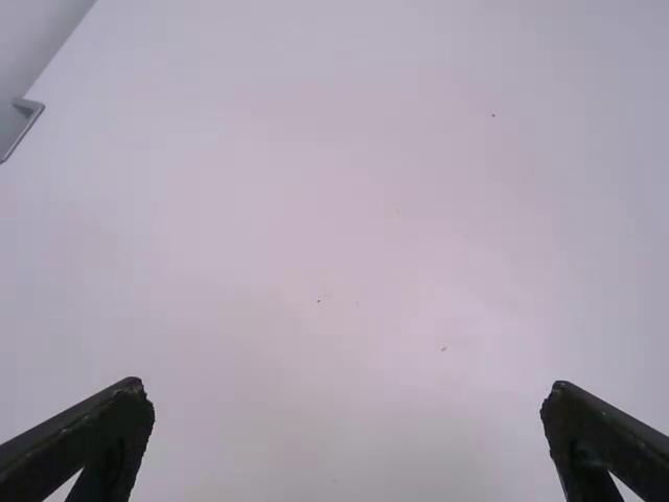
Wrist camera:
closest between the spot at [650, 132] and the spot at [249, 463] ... the spot at [249, 463]
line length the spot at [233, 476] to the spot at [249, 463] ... 0.010m
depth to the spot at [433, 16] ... 0.314m
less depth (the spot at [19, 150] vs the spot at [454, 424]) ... the spot at [454, 424]
